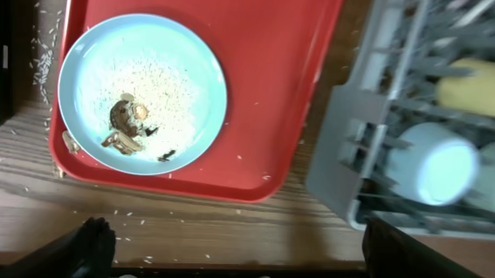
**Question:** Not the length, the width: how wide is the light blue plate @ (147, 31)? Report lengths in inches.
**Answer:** 7.4 in

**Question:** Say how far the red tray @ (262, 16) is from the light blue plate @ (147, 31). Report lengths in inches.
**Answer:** 5.4 in

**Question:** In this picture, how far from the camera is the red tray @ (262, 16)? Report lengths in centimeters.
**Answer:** 34.7 cm

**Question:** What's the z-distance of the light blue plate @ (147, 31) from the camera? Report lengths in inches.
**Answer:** 12.6 in

